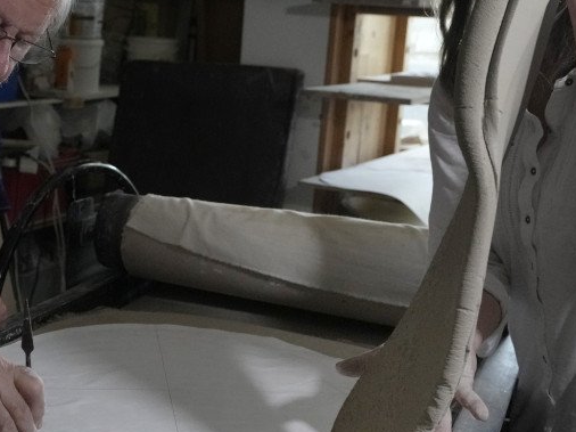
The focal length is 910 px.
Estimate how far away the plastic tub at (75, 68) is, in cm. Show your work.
Endpoints: (79, 38), (79, 98)
True span ~ 24.3 cm
Span in pixels = 98 - 38 = 60 px
Distance = focal length * true span / span in pixels = 910 * 24.3 / 60 = 368.6 cm
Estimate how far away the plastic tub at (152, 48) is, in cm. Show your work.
Endpoints: (126, 47), (178, 49)
True span ~ 23.2 cm
Span in pixels = sqrt((178 - 126)**2 + (49 - 47)**2) = 52 px
Distance = focal length * true span / span in pixels = 910 * 23.2 / 52 = 406.0 cm
